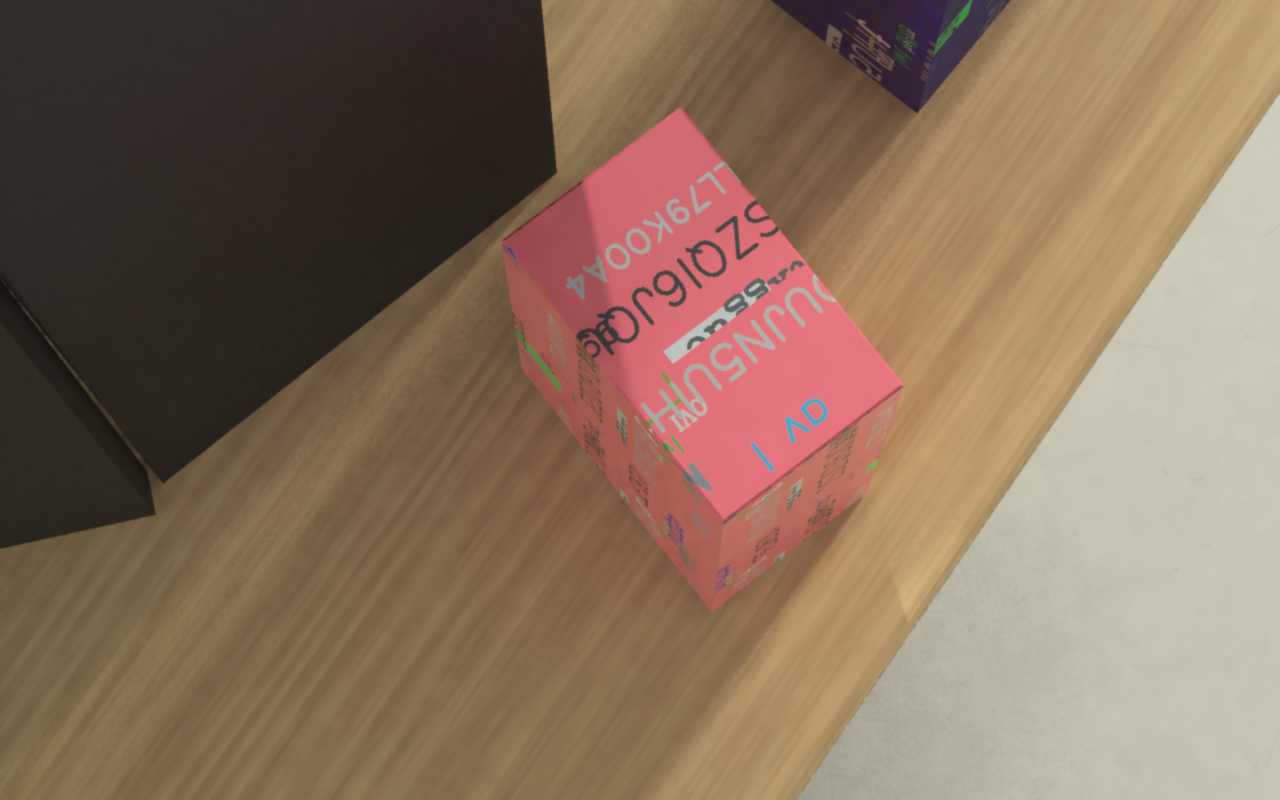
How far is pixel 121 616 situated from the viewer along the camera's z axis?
110.6 cm

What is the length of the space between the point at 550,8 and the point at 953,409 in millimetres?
181

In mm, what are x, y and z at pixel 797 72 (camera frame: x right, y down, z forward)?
(50, -104, 1140)

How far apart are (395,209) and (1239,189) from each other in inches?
43.71

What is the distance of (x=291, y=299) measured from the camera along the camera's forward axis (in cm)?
103.7

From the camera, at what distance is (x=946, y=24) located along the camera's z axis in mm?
1053

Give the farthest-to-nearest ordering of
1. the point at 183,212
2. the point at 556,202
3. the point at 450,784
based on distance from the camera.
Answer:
1. the point at 450,784
2. the point at 556,202
3. the point at 183,212

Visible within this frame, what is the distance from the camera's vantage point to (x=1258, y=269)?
2.053m

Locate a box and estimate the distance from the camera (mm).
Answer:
(697,358), 950 mm

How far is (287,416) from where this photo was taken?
3.669 ft

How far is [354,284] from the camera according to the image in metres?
1.073

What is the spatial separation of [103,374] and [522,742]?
204 millimetres

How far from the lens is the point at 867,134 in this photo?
113.6 centimetres

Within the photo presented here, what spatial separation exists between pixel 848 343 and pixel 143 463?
0.880ft

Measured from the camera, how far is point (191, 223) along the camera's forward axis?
0.907m

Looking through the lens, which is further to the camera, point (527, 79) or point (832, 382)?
point (527, 79)

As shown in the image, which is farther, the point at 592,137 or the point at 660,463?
the point at 592,137

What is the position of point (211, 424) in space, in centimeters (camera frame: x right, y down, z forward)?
(-13.0, 0.7, 109.4)
